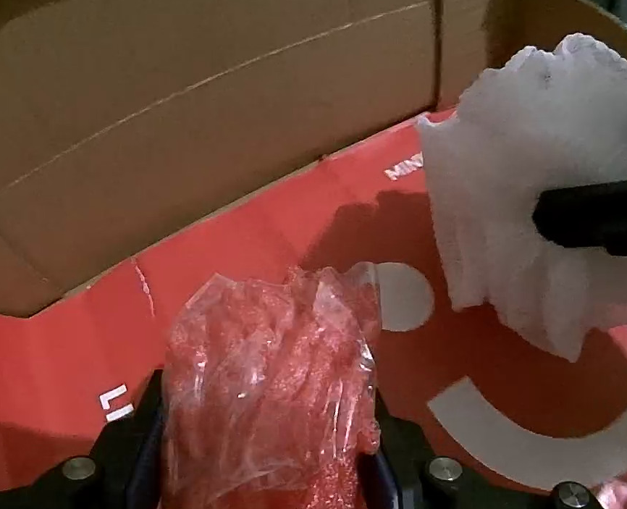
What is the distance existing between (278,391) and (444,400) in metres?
0.09

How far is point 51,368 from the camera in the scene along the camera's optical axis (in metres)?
0.17

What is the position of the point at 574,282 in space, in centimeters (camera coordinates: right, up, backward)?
(7.8, -0.8, -11.6)

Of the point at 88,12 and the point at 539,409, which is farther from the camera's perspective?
the point at 539,409

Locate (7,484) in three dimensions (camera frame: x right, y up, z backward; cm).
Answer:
(-11.1, -8.6, -12.1)

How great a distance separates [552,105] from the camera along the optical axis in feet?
0.35

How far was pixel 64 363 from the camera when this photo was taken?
0.17 meters

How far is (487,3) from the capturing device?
0.19 m

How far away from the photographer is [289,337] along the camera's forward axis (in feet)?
0.29

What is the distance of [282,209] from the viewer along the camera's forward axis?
0.661ft

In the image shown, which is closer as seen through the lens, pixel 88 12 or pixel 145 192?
pixel 88 12

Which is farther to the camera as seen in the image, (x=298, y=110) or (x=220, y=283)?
(x=298, y=110)

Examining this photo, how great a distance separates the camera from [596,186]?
0.331 feet

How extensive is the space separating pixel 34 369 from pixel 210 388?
0.13m

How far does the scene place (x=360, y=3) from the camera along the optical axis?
158mm

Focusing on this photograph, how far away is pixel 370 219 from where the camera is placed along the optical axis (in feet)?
0.65

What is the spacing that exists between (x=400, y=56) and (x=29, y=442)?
0.23 m

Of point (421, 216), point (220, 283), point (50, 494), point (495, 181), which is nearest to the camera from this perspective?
point (50, 494)

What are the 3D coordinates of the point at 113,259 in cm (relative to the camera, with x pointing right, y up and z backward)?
(-9.0, -0.2, -18.8)

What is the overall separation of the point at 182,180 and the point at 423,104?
13.1 cm

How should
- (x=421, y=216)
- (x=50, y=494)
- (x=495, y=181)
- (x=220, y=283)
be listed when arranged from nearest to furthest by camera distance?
(x=50, y=494)
(x=220, y=283)
(x=495, y=181)
(x=421, y=216)

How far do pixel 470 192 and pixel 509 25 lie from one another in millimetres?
141

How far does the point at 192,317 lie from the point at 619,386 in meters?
0.17
